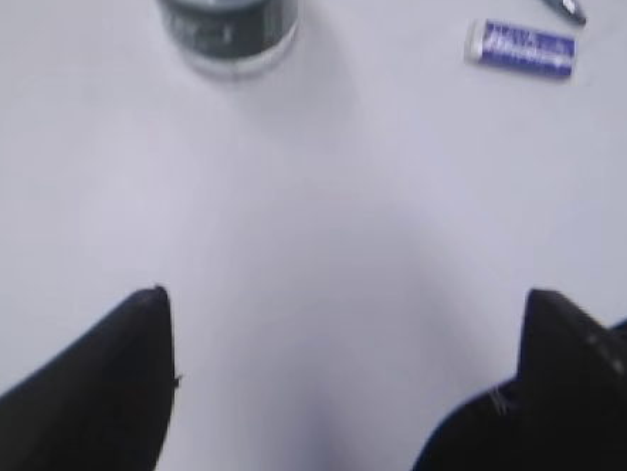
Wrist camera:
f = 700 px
[INFO] the blue-and-white eraser horizontal side vs hand: right
[INFO] the blue-and-white eraser depth from viewpoint: 0.324 m
